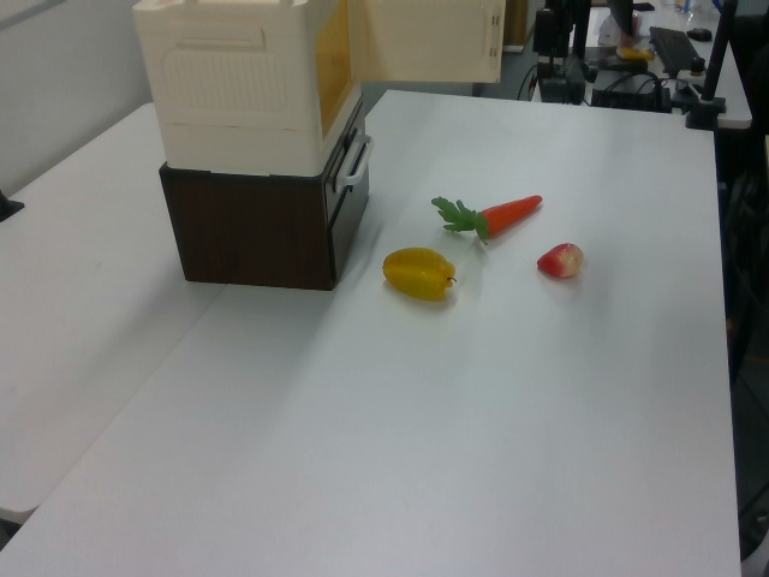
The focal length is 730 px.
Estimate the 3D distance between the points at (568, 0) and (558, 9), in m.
0.055
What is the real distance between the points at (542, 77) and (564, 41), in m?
0.096
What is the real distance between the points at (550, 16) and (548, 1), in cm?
3.5
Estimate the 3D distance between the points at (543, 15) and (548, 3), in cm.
3.1
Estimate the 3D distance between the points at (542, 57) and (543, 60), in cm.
0.7
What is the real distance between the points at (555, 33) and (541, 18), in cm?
4.3
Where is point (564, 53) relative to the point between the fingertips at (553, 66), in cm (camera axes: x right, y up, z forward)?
2.3, 2.9, 2.5
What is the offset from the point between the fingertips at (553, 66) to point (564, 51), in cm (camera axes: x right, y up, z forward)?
2.2, 3.2, 2.3
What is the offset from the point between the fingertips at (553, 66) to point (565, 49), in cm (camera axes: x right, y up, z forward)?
2.4, 3.3, 2.1
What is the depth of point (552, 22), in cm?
103.4
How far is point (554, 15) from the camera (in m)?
1.032
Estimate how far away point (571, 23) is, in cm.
112.1
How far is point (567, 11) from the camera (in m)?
1.066
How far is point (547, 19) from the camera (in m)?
1.036
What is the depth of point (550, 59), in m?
1.086
